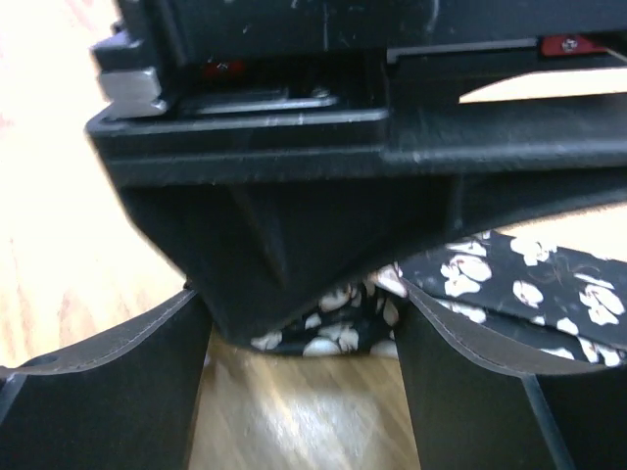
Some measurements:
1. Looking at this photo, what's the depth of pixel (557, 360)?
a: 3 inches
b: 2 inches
a
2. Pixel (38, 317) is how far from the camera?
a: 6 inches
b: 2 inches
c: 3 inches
a
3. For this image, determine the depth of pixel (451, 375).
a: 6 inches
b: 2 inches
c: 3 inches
c
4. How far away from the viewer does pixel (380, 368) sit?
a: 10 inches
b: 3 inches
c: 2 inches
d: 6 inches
d
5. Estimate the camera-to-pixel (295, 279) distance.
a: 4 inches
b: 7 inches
a
